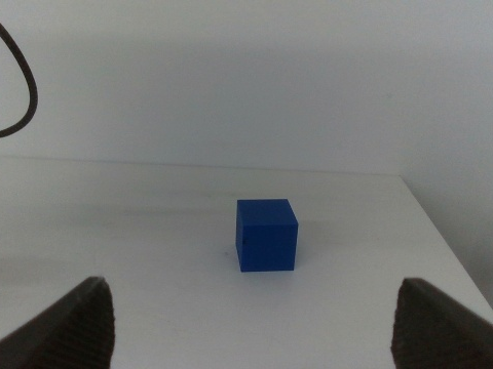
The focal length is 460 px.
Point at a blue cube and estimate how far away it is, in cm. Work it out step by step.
Location: (267, 235)
Edges: (267, 199), (267, 271)
Span in pixels = 271 - 199 = 72 px
Actual span ≈ 6.9 cm
Depth = focal length * actual span / span in pixels = 460 * 6.9 / 72 = 44.1 cm
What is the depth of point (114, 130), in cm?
65.8
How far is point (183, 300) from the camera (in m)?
0.392
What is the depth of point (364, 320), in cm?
37.5
